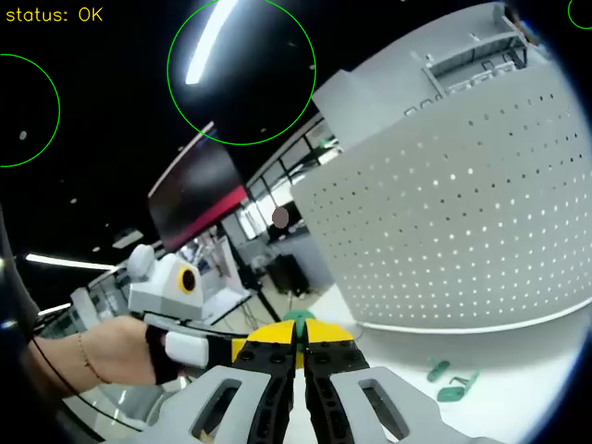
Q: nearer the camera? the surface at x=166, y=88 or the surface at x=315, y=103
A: The surface at x=166, y=88.
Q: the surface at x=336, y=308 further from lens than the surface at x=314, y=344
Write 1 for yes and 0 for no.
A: 1
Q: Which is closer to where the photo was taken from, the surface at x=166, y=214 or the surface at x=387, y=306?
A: The surface at x=387, y=306.
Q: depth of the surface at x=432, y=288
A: 25.9cm.
